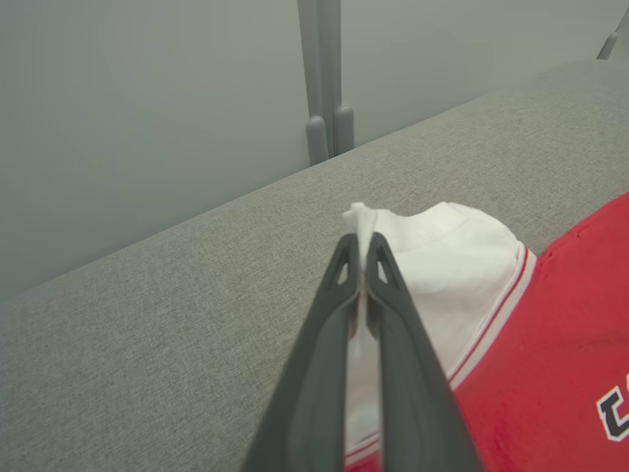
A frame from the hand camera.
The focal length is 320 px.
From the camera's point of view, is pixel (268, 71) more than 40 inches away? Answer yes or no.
no
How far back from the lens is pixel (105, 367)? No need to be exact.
I'd say 21 centimeters.
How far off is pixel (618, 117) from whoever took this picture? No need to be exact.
Its depth is about 35 centimeters.
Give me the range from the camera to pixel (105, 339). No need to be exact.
The depth is 22 centimeters.
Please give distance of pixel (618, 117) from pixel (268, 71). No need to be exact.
48 centimeters or so.
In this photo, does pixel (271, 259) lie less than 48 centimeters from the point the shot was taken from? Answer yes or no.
yes
